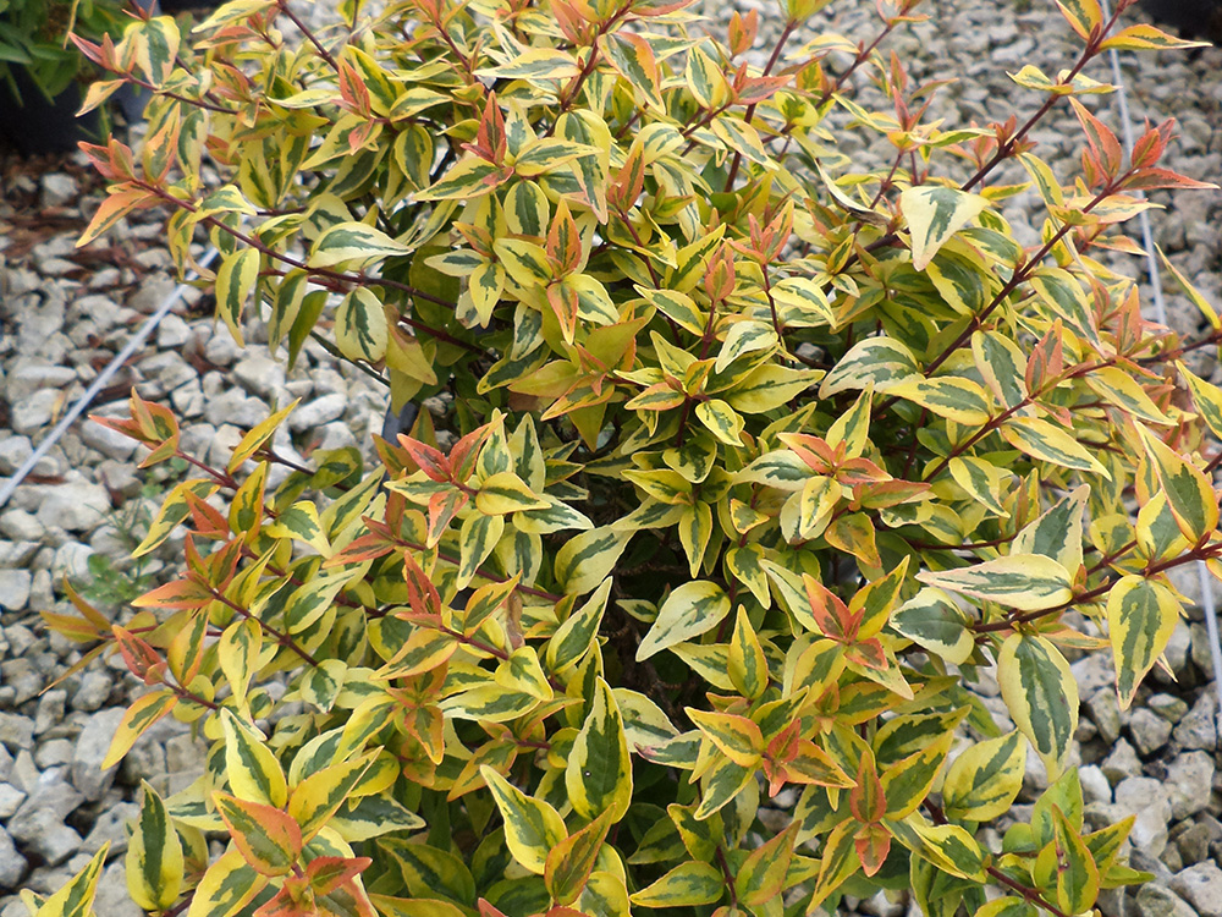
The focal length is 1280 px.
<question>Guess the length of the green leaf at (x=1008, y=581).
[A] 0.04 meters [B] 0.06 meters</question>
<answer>[A] 0.04 meters</answer>
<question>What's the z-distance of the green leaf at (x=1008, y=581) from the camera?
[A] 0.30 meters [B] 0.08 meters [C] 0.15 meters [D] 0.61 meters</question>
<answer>[A] 0.30 meters</answer>
